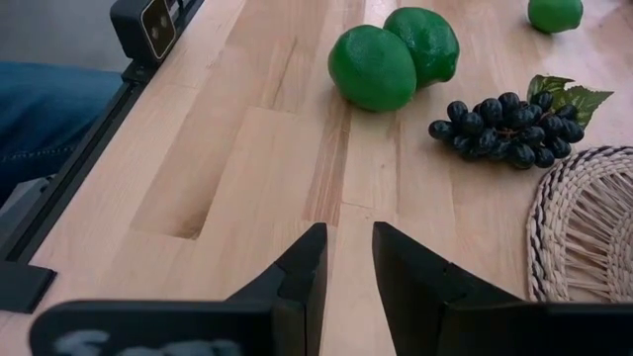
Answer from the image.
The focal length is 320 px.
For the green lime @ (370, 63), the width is 6.4 cm.
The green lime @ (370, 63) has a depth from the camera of 26.1 cm.
